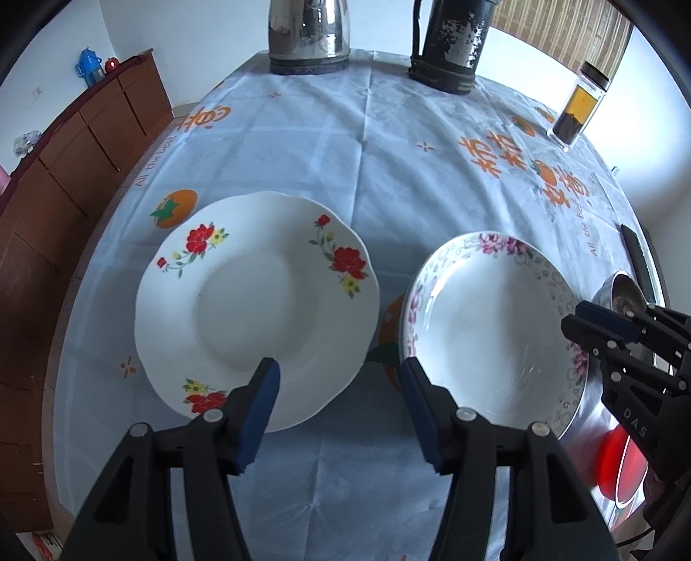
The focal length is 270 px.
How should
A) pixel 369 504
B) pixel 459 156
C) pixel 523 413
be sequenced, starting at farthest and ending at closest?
pixel 459 156, pixel 523 413, pixel 369 504

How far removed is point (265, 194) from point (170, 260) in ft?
0.31

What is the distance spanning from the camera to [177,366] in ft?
0.49

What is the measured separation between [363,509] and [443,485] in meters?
0.06

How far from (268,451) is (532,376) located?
21.6 cm

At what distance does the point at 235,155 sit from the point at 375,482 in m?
0.34

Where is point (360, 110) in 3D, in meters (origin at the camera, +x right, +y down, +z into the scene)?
(0.023, -0.238, 0.317)

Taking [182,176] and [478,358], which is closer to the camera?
[478,358]

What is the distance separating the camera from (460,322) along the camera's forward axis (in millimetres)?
190

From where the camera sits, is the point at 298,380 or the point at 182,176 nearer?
the point at 298,380

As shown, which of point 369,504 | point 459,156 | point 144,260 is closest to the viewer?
point 369,504

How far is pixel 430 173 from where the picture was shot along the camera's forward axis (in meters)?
0.27

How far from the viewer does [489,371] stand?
0.17m

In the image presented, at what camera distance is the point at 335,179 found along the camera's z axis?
25.2cm

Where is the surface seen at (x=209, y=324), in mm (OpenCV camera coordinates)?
(-103, 32, 181)

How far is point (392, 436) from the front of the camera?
0.515ft

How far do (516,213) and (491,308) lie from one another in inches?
5.47

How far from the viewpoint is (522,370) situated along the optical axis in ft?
0.57

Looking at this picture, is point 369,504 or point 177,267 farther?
point 177,267

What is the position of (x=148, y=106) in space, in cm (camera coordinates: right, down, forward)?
(-153.0, -141.6, 132.3)

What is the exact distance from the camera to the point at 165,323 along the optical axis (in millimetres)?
164

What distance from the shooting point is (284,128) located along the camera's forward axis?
0.953 ft

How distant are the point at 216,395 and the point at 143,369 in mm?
84
